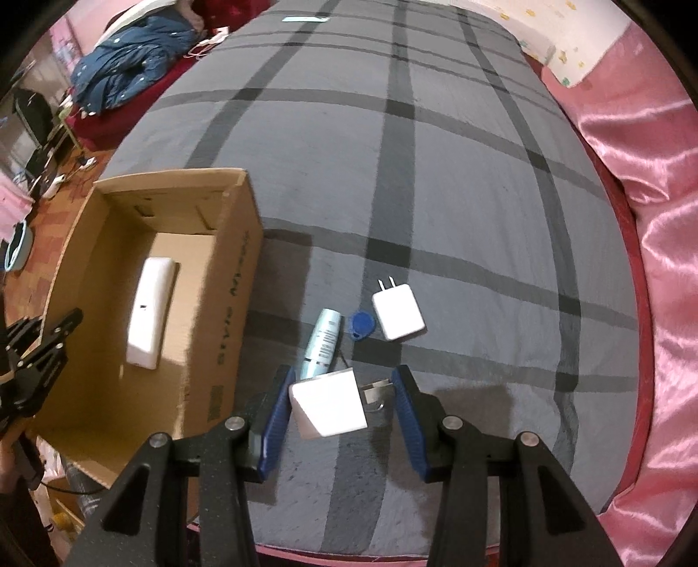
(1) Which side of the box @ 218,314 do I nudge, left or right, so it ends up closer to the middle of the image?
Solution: left
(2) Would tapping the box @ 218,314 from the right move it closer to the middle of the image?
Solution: no
